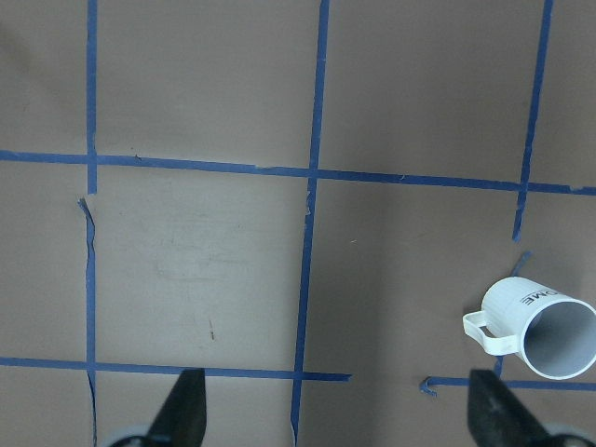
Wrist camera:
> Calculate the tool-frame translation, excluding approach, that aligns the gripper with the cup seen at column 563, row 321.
26.5 centimetres right, then 7.9 centimetres down
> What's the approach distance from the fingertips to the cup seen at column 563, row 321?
29.3 centimetres
